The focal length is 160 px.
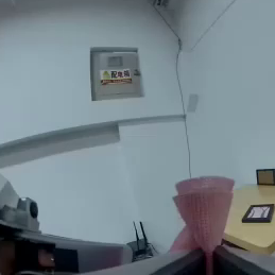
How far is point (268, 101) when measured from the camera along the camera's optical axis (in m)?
0.75

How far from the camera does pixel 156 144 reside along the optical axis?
153.3 centimetres

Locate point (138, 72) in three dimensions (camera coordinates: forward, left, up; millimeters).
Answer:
(1659, 15, 643)

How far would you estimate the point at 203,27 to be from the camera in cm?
133.5

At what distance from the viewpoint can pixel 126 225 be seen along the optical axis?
1383 mm

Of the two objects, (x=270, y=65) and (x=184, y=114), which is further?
(x=184, y=114)

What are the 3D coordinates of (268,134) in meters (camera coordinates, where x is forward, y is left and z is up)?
(0.760, -0.774, 0.054)

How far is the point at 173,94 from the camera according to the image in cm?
162.1

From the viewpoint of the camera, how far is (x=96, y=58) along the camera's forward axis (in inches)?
63.83

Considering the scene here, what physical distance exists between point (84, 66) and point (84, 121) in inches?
20.68

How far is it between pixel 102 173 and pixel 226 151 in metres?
1.09

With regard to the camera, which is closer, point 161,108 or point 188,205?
point 188,205

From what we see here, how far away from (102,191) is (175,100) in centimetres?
110.0

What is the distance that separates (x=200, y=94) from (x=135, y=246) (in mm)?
1464

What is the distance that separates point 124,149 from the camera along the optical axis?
148.9cm

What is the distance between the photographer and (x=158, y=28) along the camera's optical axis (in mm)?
1789

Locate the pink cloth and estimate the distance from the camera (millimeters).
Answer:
[204,203], 91 millimeters

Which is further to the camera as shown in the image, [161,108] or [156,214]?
[161,108]
